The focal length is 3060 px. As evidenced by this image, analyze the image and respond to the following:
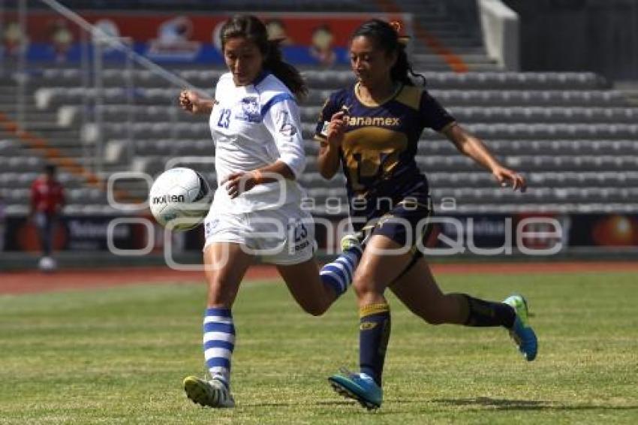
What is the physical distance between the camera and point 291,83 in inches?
696

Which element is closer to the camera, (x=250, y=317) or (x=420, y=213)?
(x=420, y=213)

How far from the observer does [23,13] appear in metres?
58.5

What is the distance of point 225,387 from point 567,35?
2362 inches

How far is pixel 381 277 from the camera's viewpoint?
55.1 feet

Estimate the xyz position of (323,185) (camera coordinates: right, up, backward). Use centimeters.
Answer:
(10, 57, -6544)

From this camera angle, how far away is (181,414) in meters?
16.5

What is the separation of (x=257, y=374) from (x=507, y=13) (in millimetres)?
50564

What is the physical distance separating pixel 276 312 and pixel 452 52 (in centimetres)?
3847

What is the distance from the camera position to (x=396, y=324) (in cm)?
3097

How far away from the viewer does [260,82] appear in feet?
56.8

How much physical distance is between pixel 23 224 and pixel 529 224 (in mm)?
10056

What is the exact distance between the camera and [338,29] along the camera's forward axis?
67750mm

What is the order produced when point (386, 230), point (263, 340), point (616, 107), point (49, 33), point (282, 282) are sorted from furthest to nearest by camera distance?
point (616, 107) → point (49, 33) → point (282, 282) → point (263, 340) → point (386, 230)

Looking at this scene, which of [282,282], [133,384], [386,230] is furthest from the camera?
[282,282]

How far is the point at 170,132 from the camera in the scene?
66.2m

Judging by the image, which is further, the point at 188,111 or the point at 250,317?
the point at 250,317

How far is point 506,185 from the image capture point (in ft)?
52.2

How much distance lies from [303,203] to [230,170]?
167 cm

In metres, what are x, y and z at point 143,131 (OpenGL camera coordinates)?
(-3.74, 1.74, -65.31)

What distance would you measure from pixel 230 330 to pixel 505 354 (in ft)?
23.0

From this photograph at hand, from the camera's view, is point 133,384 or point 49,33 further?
point 49,33

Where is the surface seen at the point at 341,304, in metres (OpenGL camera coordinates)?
(0.27, -1.14, -37.97)
